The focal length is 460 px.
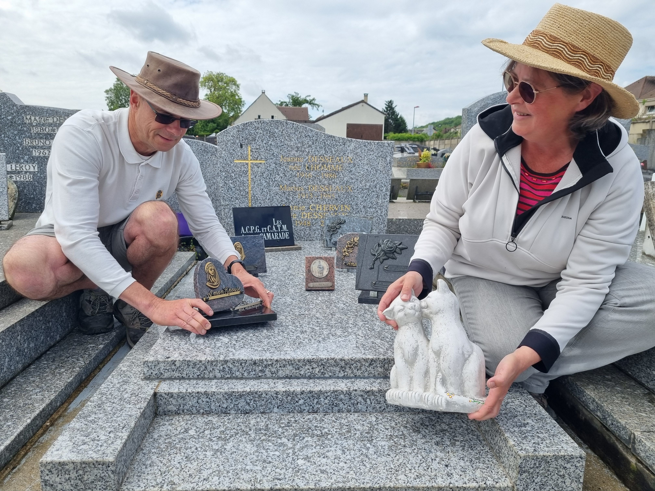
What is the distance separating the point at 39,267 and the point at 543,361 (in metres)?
2.22

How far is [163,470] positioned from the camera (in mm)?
1598

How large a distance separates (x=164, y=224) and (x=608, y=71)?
6.87ft

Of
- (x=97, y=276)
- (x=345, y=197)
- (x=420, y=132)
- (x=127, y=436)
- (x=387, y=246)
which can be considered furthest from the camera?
(x=420, y=132)

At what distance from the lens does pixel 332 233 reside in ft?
13.5

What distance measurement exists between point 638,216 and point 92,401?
231 cm

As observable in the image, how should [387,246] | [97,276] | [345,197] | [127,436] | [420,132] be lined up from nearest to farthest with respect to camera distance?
[127,436], [97,276], [387,246], [345,197], [420,132]

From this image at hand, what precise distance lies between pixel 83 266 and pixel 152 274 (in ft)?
2.12

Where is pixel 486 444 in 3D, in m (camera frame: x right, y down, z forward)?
(0.62, 0.77, 1.78)

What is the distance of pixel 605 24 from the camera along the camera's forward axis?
1.63 m

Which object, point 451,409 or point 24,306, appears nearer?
point 451,409

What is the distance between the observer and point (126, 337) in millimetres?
2596

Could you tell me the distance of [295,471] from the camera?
1589 millimetres

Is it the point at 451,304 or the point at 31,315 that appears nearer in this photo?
the point at 451,304

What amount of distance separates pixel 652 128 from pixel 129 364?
2842cm

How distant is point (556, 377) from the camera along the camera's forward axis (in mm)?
2043

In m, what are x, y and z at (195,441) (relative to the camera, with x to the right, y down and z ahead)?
(-0.50, 0.75, 1.75)

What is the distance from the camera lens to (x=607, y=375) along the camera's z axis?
2.12 meters

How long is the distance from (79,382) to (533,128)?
2387 millimetres

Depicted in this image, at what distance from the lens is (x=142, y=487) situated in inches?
59.8

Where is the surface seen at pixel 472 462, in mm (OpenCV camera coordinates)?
(526, 786, 1667)

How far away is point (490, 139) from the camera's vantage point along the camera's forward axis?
2062 millimetres

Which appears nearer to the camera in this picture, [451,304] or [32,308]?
[451,304]
